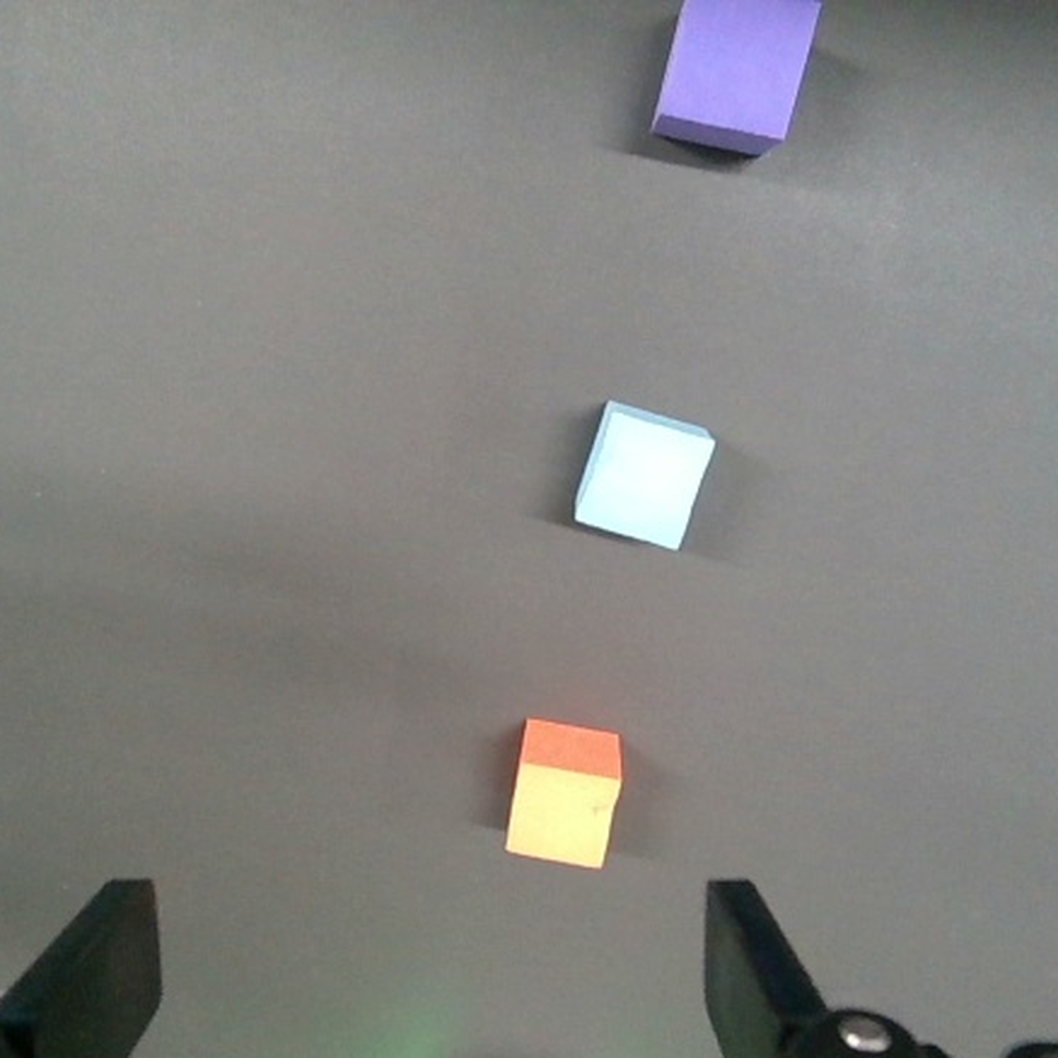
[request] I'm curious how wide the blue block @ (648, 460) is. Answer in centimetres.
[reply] Close to 6.0 cm.
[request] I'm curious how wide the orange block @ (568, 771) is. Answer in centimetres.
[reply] Close to 5.9 cm.
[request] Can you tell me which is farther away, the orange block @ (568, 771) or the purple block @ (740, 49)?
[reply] That would be the orange block.
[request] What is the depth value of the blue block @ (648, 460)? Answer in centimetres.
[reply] Somewhere near 50.9 cm.
